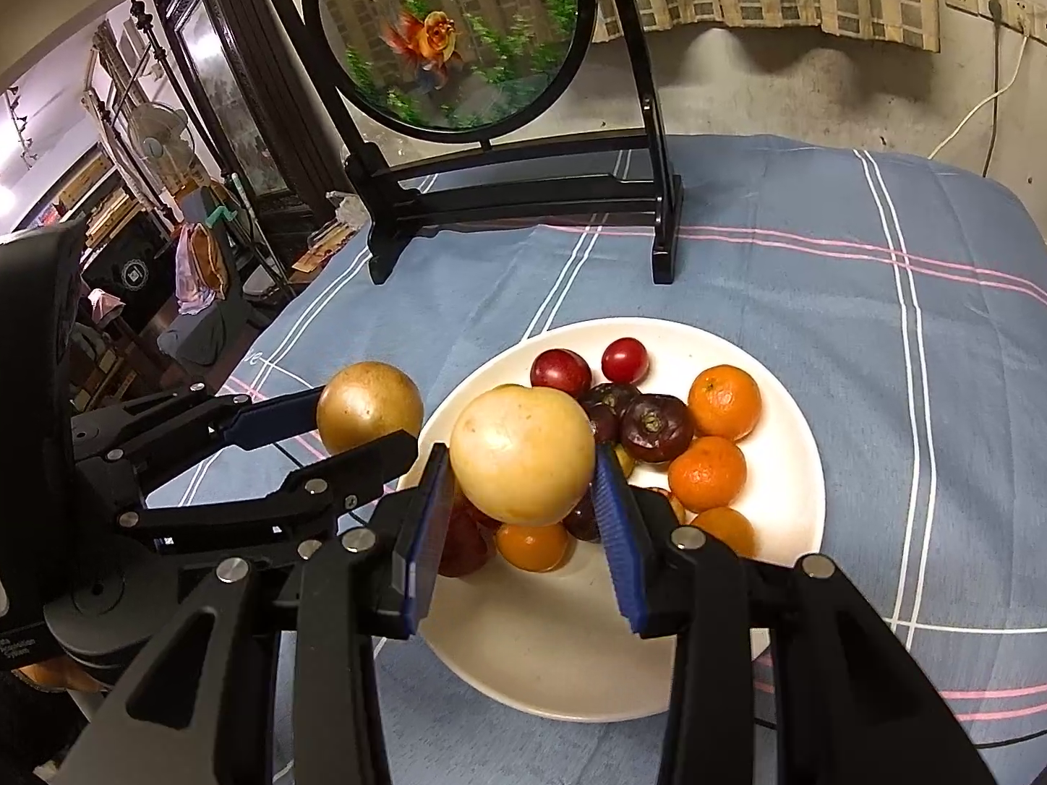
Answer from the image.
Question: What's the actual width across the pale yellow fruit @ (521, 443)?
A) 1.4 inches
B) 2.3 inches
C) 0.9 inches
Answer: A)

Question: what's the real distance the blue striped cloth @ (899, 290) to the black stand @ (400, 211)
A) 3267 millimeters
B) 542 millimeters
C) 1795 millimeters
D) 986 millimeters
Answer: B)

